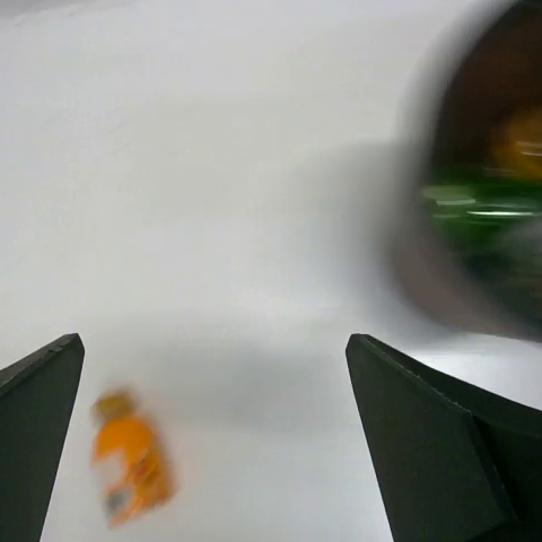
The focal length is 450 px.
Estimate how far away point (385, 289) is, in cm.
44.2
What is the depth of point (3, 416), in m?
0.10
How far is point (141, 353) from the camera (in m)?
0.49
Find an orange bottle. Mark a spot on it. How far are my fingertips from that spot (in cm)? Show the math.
Where the fingertips would meet: at (213, 344), depth ≈ 14.9 cm
Orange bottle: at (131, 468), depth ≈ 41.4 cm
Ahead = object depth - fingertip depth = 41.4 - 14.9 = 26.5 cm
Right of the fingertips ≈ -8.0 cm
Down from the fingertips ≈ 15.8 cm
Straight-line distance = sqrt(ahead^2 + right^2 + down^2) = sqrt(26.5^2 + (-8.0)^2 + 15.8^2) = 31.9 cm
